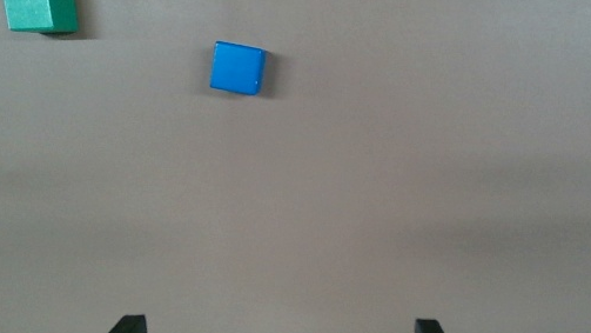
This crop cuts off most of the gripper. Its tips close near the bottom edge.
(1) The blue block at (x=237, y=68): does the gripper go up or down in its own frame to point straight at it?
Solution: You'd move up.
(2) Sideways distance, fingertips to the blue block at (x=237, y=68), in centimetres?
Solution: About 6.7cm to the left, I think.
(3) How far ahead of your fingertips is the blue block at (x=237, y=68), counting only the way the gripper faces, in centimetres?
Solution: Something like 32.8cm.
